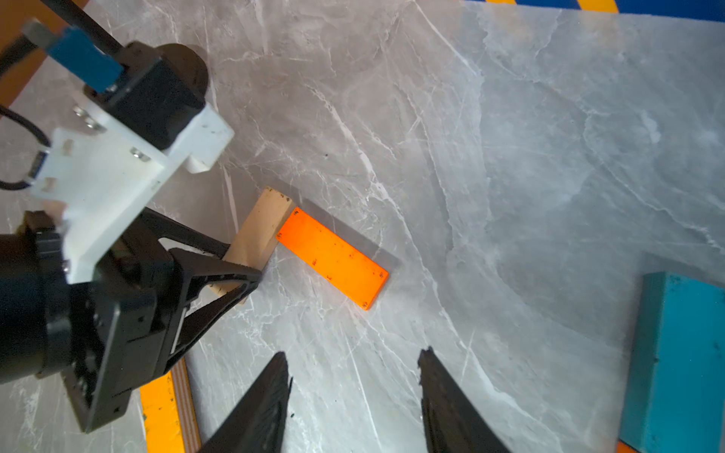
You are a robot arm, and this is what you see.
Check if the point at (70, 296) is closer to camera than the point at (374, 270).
yes

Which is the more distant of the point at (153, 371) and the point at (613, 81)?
the point at (613, 81)

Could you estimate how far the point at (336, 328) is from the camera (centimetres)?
approx. 18.5cm

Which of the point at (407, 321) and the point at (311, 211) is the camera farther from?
the point at (311, 211)

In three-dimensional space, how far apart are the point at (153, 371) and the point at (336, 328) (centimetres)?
approx. 10.5cm

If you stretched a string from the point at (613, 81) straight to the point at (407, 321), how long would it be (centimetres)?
approx. 23.1cm

